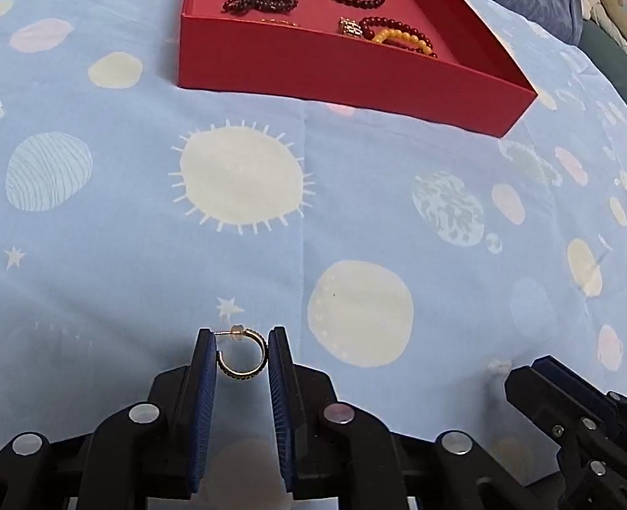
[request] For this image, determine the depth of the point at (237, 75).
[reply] Estimated at 19 centimetres.
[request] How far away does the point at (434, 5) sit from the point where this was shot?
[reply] 33 centimetres or so.
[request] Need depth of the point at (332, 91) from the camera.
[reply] The point at (332, 91) sits about 22 centimetres away.
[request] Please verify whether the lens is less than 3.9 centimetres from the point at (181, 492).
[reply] No
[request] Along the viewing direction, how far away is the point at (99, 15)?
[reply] Maybe 21 centimetres.
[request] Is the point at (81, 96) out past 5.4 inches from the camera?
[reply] Yes
